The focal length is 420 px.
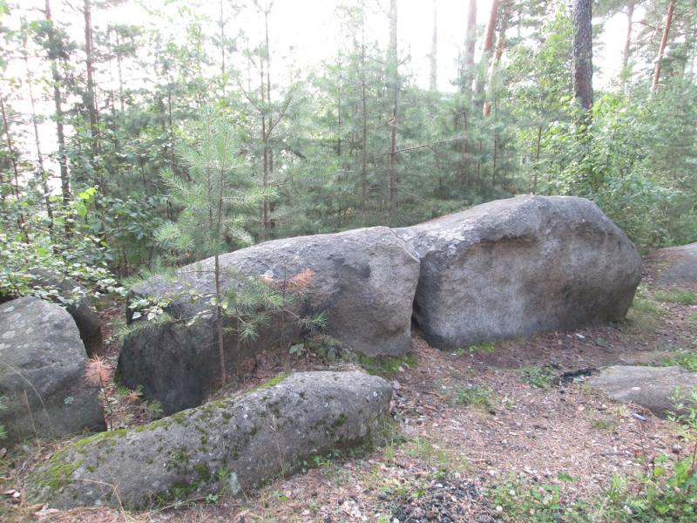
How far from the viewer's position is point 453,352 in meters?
4.91

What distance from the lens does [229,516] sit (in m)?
2.38

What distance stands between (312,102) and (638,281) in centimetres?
540

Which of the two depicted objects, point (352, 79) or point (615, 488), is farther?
point (352, 79)

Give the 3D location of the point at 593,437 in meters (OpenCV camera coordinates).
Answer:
(1.97, 1.41, 3.37)

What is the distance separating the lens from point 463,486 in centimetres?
266

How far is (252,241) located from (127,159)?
506 cm

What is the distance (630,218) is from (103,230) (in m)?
8.97

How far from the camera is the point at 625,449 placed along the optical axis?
10.2 ft

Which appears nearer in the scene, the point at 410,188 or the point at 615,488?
the point at 615,488

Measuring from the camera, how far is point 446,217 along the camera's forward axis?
20.0 feet

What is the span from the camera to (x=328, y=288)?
4227 mm

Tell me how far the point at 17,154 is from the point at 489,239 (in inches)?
241

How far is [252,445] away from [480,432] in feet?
6.20

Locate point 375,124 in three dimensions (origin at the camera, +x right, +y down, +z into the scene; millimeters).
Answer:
(442, -2210, 6758)

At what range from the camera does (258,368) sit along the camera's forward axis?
3910mm

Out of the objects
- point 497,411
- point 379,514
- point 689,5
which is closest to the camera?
point 379,514

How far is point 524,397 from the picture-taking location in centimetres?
411

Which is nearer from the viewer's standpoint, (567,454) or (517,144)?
(567,454)

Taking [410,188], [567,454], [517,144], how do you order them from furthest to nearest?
1. [517,144]
2. [410,188]
3. [567,454]

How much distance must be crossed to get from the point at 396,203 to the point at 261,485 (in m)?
5.36

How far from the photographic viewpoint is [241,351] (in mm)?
3912

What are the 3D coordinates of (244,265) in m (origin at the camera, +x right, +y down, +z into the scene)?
(-1.02, 0.04, 4.12)
